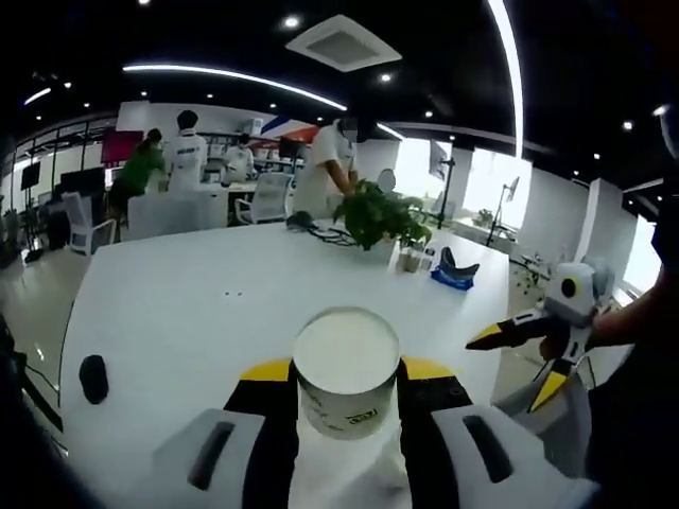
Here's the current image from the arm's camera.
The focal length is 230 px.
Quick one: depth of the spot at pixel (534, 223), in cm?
The spot at pixel (534, 223) sits about 382.2cm away.

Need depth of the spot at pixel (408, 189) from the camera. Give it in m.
Estimated at 5.506m.

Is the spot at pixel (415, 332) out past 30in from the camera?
no

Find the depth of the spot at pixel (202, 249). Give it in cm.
The depth is 72.0cm.

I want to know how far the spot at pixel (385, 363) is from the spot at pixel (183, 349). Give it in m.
I'd say 0.405m.

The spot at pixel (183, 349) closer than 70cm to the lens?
yes

